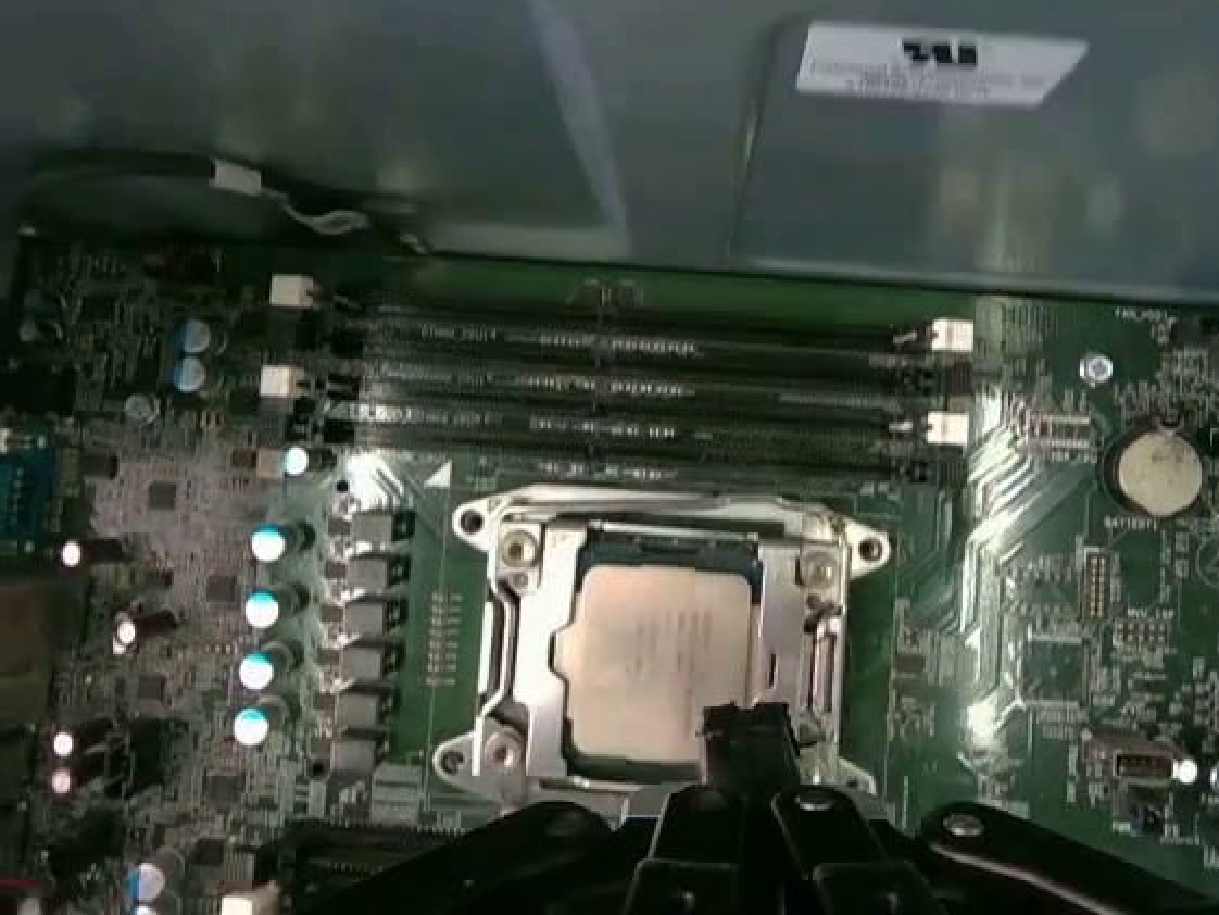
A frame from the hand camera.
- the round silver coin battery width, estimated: 0.021 meters
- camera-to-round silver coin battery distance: 0.199 meters
